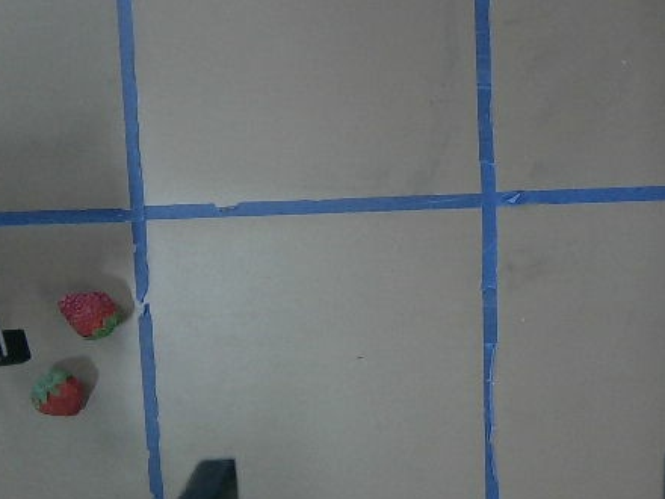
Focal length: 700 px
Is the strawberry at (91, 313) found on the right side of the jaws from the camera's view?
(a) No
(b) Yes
a
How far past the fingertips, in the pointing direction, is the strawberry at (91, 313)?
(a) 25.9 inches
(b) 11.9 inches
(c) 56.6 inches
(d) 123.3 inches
b
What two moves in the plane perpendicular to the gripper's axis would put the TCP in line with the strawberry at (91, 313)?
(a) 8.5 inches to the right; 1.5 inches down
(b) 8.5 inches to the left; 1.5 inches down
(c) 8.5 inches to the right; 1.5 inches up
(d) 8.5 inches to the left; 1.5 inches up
b
